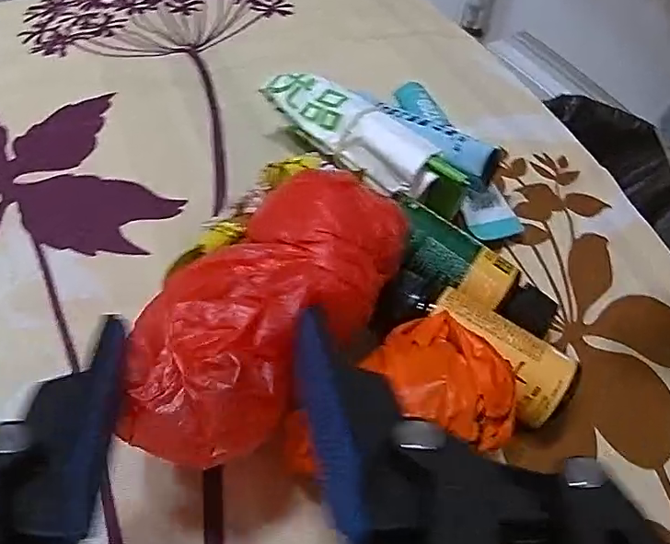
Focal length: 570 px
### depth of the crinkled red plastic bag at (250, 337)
about 114 mm

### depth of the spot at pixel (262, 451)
about 152 mm

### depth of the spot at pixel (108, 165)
about 208 mm

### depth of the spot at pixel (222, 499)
about 141 mm

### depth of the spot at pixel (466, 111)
about 273 mm

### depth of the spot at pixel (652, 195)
about 464 mm

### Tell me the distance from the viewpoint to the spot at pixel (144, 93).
about 240 mm

